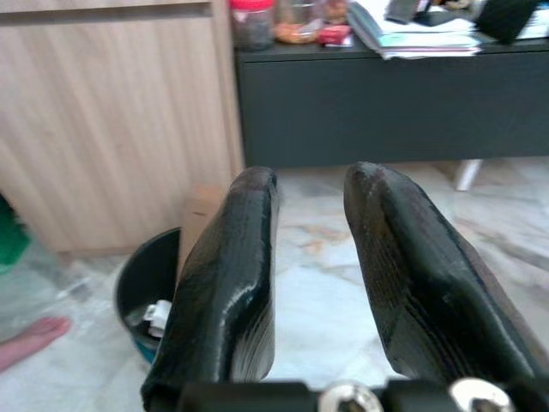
<question>Could you figure out which of the point at 476,149 and the point at 226,171 is farther away?
A: the point at 226,171
B: the point at 476,149</question>
<answer>B</answer>
<question>Which is closer to the camera if you compare the point at 21,190 and the point at 47,81?
A: the point at 21,190
B: the point at 47,81</question>
<answer>B</answer>
<question>depth from camera for the point at 499,251
A: 1061 millimetres
B: 2712 millimetres
C: 1697 millimetres
D: 4336 millimetres</question>
<answer>A</answer>
